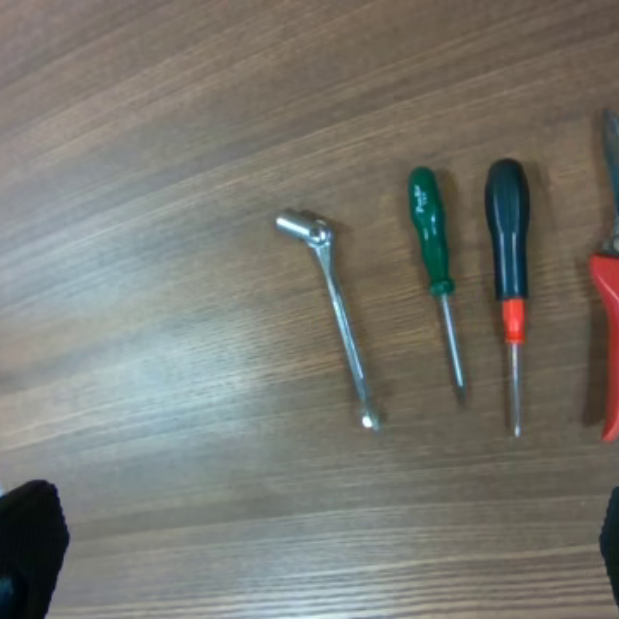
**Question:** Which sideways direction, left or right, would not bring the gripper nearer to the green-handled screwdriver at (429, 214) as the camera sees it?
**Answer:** Left.

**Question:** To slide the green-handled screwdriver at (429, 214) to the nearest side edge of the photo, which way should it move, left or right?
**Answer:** Right.

